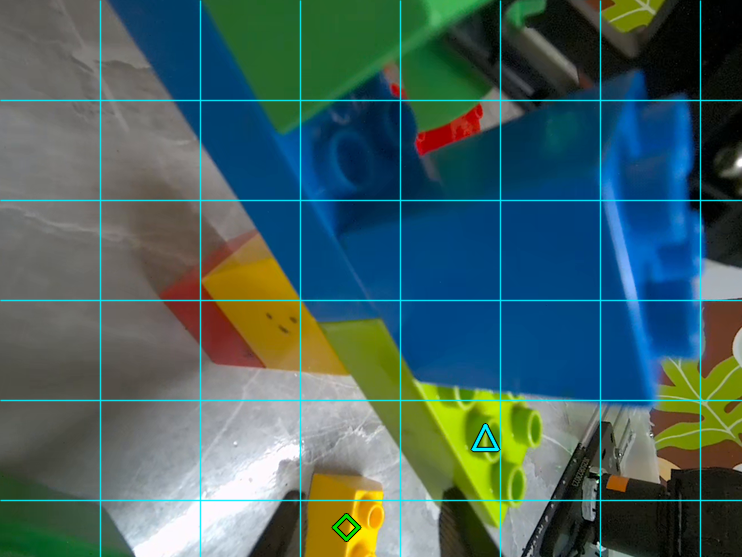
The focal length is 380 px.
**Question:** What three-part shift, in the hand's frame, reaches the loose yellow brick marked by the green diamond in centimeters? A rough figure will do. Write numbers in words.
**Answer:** Left one centimetre, then down five centimetres, then forward three centimetres.

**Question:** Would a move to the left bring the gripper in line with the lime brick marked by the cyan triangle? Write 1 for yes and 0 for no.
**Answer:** 0

